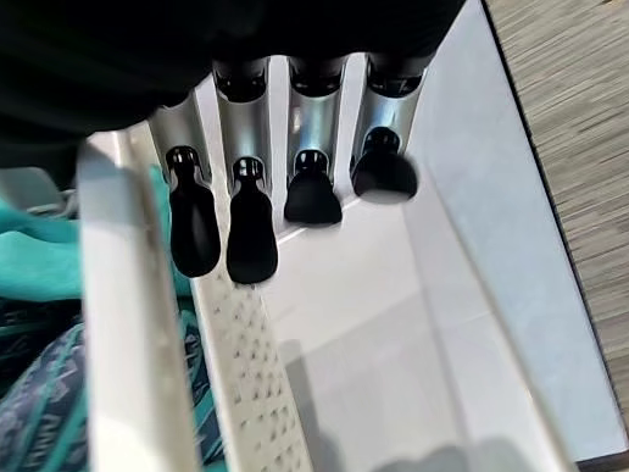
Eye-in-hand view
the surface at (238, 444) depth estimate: 128 millimetres
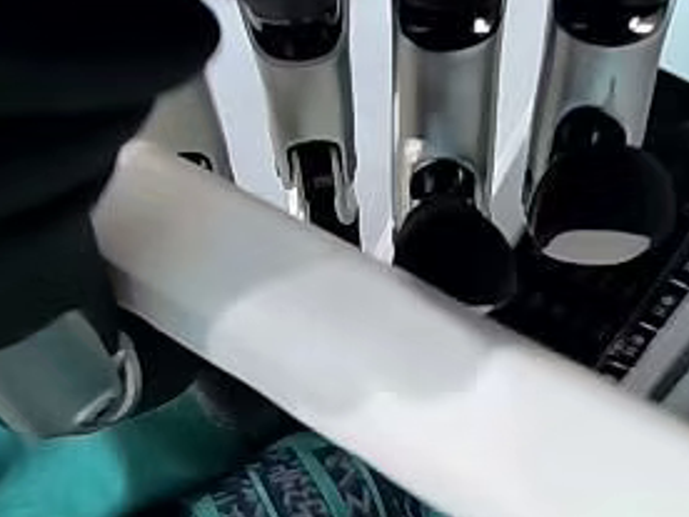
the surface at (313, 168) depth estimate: 144 millimetres
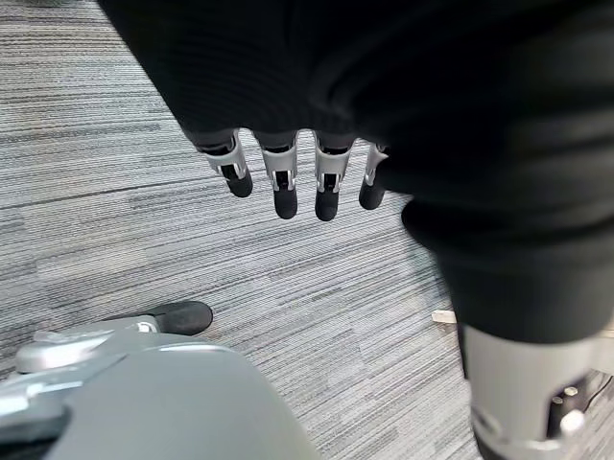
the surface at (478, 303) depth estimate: 64 millimetres
